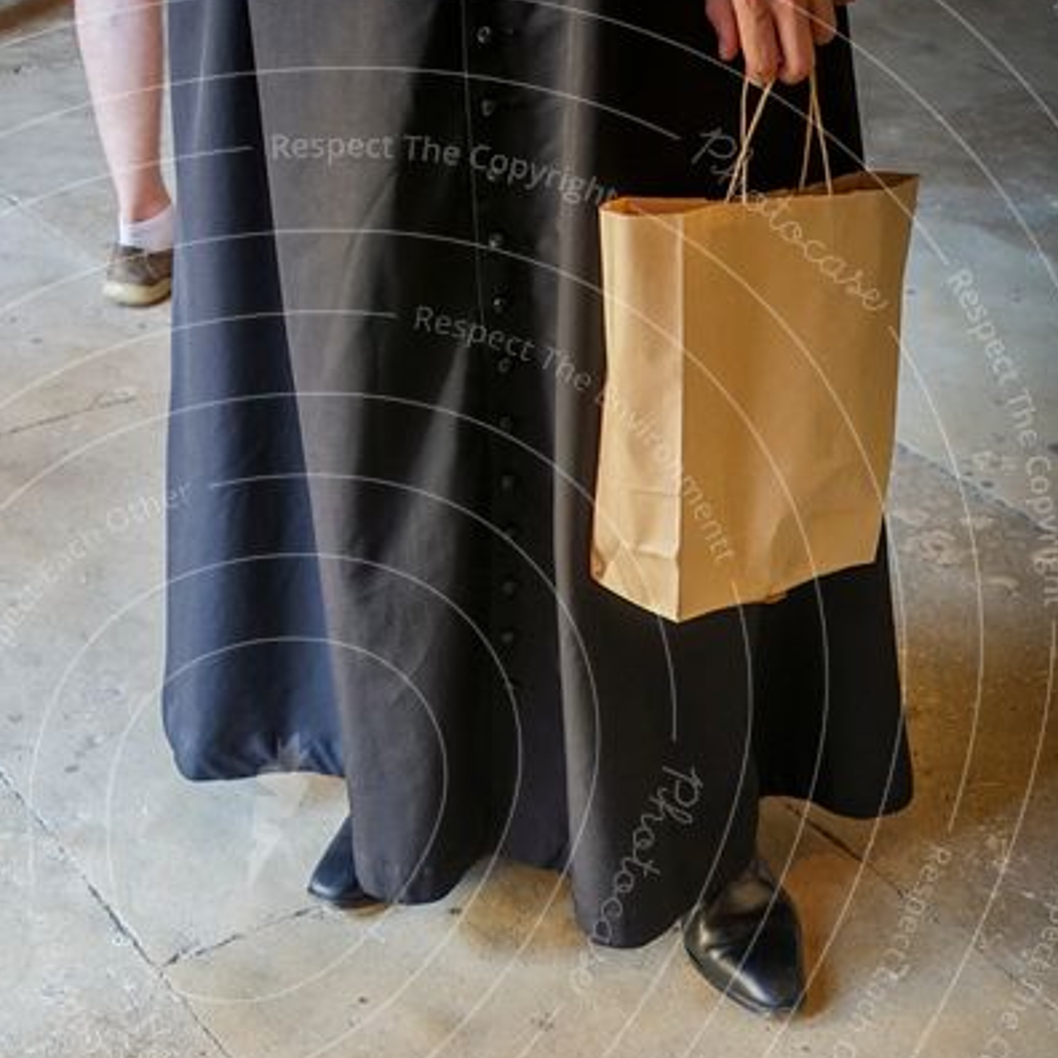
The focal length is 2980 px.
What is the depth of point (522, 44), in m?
1.801
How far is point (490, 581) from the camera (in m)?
2.020
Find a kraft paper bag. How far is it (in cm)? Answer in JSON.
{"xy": [746, 383], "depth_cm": 179.0}
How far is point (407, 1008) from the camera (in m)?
2.163
